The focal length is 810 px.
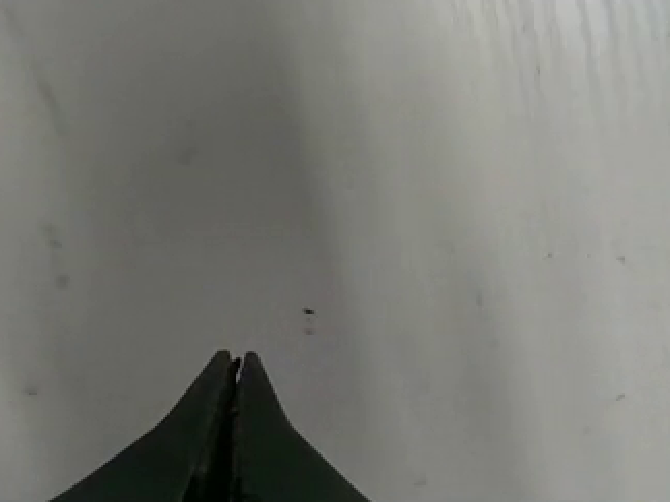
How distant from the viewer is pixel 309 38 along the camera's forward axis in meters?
0.155

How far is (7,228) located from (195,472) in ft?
0.342

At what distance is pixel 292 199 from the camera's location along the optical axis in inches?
6.62

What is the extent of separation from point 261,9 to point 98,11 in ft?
0.103

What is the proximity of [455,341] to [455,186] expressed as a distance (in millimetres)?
36

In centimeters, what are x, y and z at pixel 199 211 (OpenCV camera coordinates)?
(-2.9, -0.8, 17.0)

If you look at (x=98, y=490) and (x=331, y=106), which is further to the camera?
(x=331, y=106)

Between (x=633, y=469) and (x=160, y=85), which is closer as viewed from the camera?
(x=160, y=85)

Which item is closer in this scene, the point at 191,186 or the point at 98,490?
the point at 98,490

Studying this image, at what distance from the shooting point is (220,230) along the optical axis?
0.563 feet

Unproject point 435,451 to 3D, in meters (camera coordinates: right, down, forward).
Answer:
(0.024, 0.048, 0.194)

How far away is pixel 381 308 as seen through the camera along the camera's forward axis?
17.8 centimetres

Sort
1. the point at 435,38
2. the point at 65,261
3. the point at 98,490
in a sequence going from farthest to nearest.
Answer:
the point at 65,261
the point at 435,38
the point at 98,490

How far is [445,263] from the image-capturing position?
0.174 meters

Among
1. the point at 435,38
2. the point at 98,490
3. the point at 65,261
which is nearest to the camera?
the point at 98,490

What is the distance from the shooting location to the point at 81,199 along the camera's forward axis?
16.9 cm

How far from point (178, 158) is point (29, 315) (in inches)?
2.11

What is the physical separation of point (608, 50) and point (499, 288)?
0.052 m

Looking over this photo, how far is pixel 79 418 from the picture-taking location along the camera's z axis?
19.3cm

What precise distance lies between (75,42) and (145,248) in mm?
45

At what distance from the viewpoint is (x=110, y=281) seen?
0.177 m

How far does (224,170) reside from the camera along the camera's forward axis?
6.54 inches

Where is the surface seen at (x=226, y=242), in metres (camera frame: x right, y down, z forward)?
(-0.023, -0.002, 0.173)
